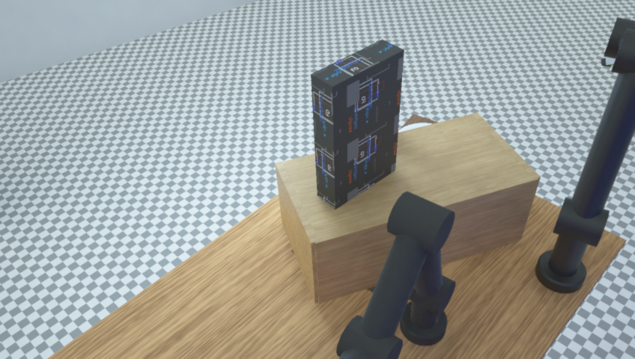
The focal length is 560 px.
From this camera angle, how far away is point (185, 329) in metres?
1.218

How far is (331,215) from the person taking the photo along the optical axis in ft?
3.833

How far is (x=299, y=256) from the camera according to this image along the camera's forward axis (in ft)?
4.246

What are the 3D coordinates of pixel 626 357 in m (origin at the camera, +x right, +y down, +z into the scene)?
(1.175, 0.679, 2.121)

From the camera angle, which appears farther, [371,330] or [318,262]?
[318,262]

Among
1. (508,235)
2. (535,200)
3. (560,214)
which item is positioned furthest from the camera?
(535,200)

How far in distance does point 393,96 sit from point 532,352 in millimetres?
598

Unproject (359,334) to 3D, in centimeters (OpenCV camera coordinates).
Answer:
(6.6, 24.6, 88.2)

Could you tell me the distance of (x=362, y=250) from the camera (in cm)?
117.8

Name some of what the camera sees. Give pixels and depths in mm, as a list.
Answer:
- box (356, 121): 1072 mm

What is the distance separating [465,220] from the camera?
4.048 feet

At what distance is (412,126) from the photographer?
1696mm

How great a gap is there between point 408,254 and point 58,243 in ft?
7.476

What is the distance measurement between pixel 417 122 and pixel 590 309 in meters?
1.207

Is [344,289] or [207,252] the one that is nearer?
[344,289]

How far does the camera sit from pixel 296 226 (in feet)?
4.061

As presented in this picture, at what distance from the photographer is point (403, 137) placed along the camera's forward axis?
4.442 ft

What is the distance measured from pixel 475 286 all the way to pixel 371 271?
0.807ft
